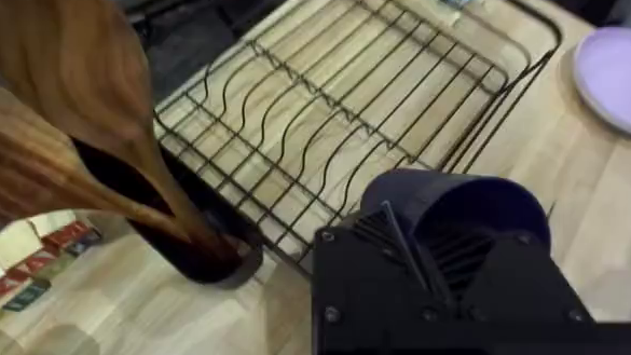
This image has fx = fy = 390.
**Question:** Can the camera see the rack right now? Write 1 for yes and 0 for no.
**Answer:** 1

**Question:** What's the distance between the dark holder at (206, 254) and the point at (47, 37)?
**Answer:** roughly 16.9 cm

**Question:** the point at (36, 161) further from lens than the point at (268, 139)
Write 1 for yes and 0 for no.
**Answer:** 0

